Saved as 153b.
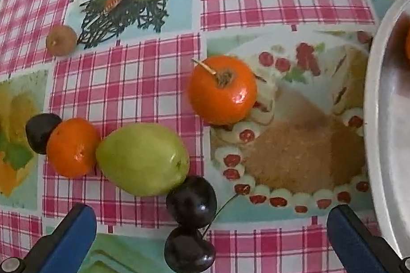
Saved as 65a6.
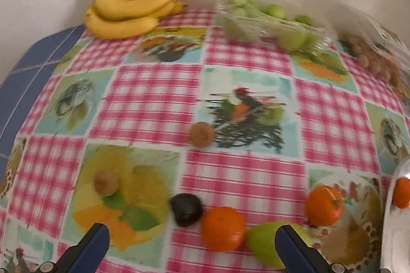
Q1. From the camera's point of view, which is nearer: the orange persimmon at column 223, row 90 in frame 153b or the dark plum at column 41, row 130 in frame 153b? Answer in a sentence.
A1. The orange persimmon is nearer.

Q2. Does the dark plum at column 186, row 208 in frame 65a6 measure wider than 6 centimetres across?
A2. No.

